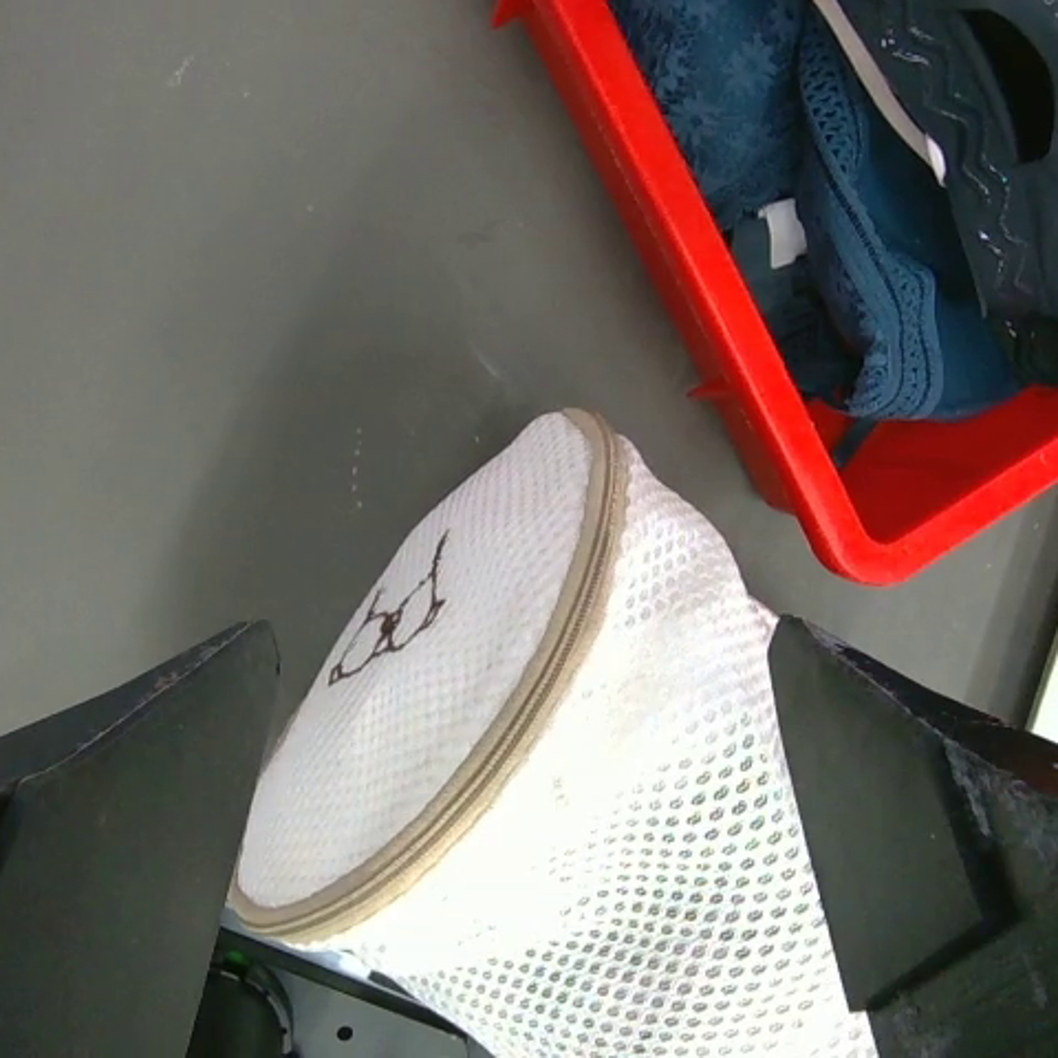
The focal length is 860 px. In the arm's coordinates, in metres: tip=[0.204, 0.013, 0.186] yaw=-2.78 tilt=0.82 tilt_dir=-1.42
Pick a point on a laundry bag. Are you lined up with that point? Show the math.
Laundry bag: pixel (525, 805)
Spot straight below the gripper: (467, 589)
Gap right in the image ≈ 0.007 m
Gap up in the image ≈ -0.041 m
Image right, in the arm's axes = (cos(yaw), sin(yaw)) = (cos(-2.78), sin(-2.78)) = (-0.935, -0.354)
Image up, in the arm's axes = (-sin(yaw), cos(yaw)) = (0.354, -0.935)
Move = gap right * image right + gap up * image up = 0.007 * (-0.935, -0.354) + (-0.041) * (0.354, -0.935) = (-0.021, 0.036) m
Goal = tip + move = (0.204, 0.013) + (-0.021, 0.036) = (0.183, 0.049) m
Length of the move = sqrt((-0.021)^2 + 0.036^2) = 0.042 m
Lined up (within 0.02 m)? 0.042 >= 0.02, so no
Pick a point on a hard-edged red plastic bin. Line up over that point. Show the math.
Hard-edged red plastic bin: pixel (922, 486)
Spot straight below the gripper: (467, 589)
Gap right in the image ≈ 0.161 m
Gap up in the image ≈ 0.021 m
Image right, in the arm's axes = (cos(yaw), sin(yaw)) = (cos(-2.78), sin(-2.78)) = (-0.935, -0.354)
Image up, in the arm's axes = (-sin(yaw), cos(yaw)) = (0.354, -0.935)
Move = gap right * image right + gap up * image up = 0.161 * (-0.935, -0.354) + 0.021 * (0.354, -0.935) = (-0.143, -0.077) m
Goal = tip + move = (0.204, 0.013) + (-0.143, -0.077) = (0.061, -0.064) m
Length of the move = sqrt((-0.143)^2 + (-0.077)^2) = 0.162 m
Lined up before moving (within 0.02 m)? 0.162 >= 0.02, so no
